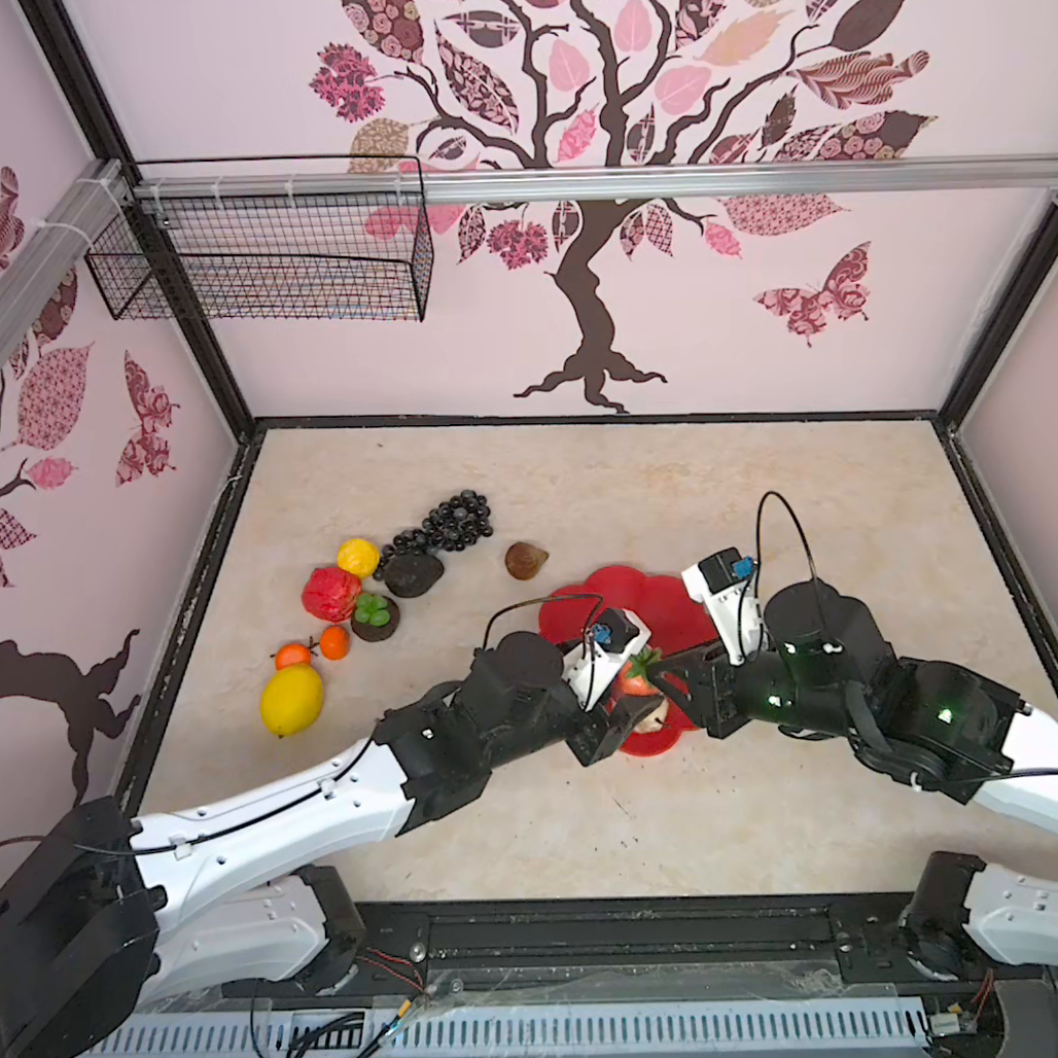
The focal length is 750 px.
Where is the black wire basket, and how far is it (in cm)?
(169, 259), 100.2 cm
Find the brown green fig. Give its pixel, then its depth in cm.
(522, 560), 101.6 cm
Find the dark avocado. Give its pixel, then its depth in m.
(410, 575), 0.985 m
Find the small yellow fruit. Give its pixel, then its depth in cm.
(359, 556), 101.1 cm
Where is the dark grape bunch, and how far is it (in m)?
(463, 521), 1.058 m
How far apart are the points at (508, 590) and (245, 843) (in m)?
0.574
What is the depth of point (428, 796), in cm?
55.7
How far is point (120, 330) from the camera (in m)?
0.870
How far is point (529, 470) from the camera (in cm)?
117.4
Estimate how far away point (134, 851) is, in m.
0.435
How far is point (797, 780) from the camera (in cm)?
86.8
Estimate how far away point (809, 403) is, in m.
1.249
